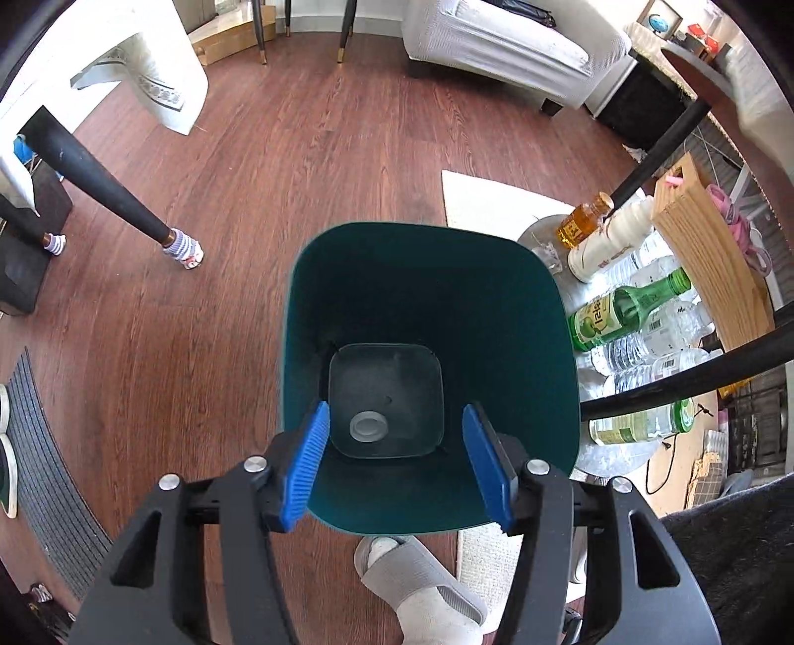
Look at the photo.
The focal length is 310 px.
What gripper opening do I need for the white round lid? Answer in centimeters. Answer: 5.7
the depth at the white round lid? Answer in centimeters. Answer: 43.6
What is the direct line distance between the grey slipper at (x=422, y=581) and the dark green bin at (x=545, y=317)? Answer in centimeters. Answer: 38.4
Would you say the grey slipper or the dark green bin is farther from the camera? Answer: grey slipper
